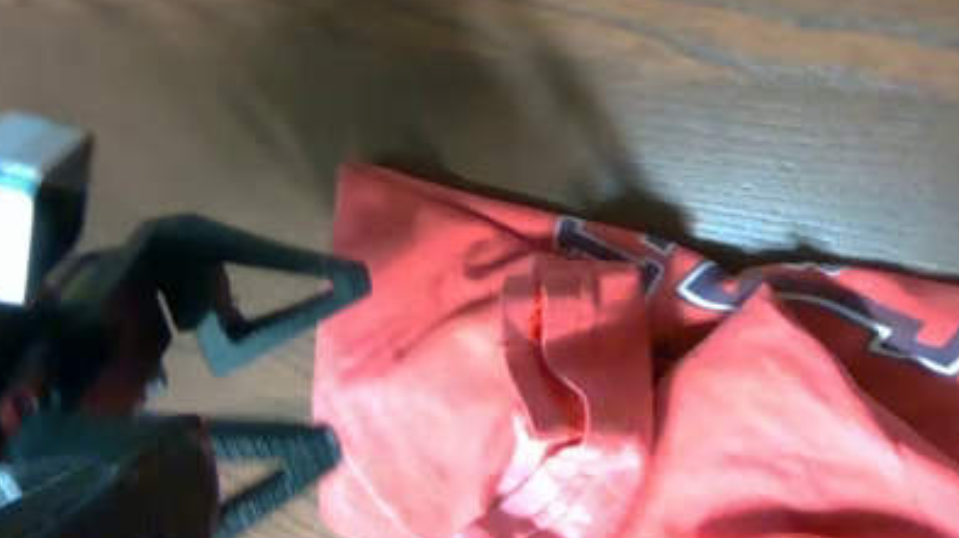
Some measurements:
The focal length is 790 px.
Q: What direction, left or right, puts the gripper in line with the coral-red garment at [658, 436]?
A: Right.
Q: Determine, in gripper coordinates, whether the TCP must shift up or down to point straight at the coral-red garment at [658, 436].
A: Down.
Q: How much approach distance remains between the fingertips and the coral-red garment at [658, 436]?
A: 5.9 inches.
